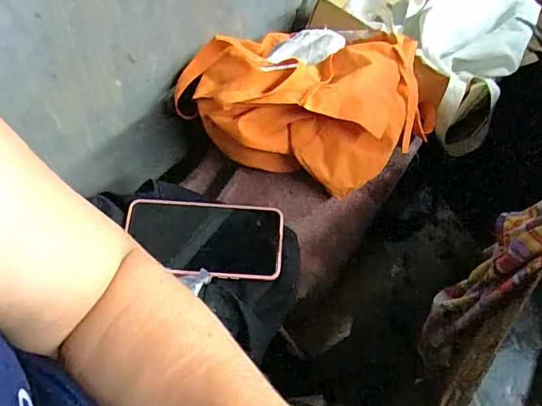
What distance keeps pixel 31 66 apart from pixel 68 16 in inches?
2.54

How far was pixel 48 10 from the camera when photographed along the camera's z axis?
46.8 centimetres

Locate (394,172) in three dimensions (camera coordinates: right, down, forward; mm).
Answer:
(156, -38, 607)

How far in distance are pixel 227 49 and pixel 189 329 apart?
0.455 metres

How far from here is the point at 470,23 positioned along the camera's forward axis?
0.758 m

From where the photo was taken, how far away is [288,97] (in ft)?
1.664

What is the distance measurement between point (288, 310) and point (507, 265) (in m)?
0.232

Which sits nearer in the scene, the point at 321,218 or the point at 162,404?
the point at 162,404

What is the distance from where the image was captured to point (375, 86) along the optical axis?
1.638ft

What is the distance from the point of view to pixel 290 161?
0.557 meters

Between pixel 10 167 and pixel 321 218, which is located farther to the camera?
pixel 321 218

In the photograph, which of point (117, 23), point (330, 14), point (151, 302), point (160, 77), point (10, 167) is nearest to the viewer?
point (10, 167)

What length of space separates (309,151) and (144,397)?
0.338 metres

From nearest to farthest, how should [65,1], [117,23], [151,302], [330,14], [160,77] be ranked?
[151,302] → [65,1] → [117,23] → [160,77] → [330,14]

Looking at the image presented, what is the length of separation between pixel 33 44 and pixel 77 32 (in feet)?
0.158

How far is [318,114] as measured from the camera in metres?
0.501

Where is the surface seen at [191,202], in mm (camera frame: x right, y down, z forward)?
(-87, -1, 522)

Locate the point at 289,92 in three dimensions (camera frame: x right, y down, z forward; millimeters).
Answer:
(20, -119, 517)

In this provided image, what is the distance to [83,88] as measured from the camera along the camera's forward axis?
1.836 feet

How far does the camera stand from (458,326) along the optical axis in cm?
45.0

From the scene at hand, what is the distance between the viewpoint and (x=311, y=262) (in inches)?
21.91

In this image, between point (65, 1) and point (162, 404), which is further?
point (65, 1)

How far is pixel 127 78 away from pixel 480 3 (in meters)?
0.588
